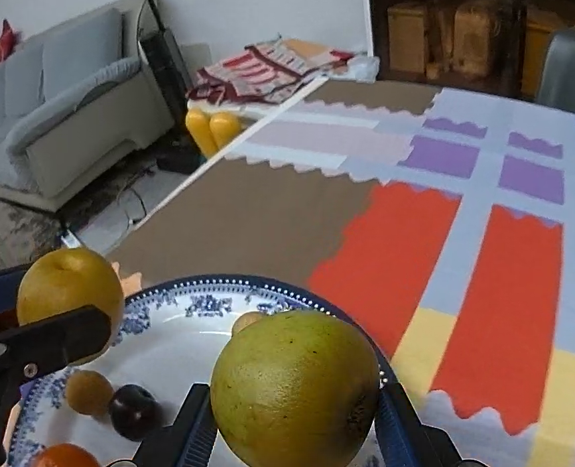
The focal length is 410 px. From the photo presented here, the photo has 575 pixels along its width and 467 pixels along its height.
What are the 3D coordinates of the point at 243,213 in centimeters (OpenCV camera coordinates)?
(-3.6, -1.6, 33.0)

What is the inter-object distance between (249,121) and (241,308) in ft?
3.308

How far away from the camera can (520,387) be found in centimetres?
17.7

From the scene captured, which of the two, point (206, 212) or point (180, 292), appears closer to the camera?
point (180, 292)

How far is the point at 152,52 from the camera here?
1634 mm

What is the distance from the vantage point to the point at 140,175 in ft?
6.608

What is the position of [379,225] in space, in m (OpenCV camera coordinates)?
(0.066, -0.006, 0.293)

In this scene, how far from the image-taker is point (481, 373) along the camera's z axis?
0.189 metres

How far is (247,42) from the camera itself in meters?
1.653

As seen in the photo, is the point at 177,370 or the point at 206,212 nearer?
the point at 177,370

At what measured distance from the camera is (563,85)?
0.442m

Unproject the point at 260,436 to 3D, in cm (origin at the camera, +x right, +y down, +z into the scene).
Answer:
(-0.6, 4.6, 8.4)

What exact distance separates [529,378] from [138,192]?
6.282 feet

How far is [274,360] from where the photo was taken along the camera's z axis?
90 mm

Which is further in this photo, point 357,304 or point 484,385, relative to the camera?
point 357,304

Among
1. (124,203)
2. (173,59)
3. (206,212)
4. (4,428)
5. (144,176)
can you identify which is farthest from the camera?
(144,176)

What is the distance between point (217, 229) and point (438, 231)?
167 mm

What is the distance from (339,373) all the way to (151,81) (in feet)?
6.768

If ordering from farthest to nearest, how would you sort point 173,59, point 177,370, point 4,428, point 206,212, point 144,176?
point 144,176, point 173,59, point 206,212, point 177,370, point 4,428

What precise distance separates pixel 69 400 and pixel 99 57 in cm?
207.1

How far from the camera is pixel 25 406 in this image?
193mm

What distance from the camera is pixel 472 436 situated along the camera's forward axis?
163 mm

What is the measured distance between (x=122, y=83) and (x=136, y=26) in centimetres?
31.4
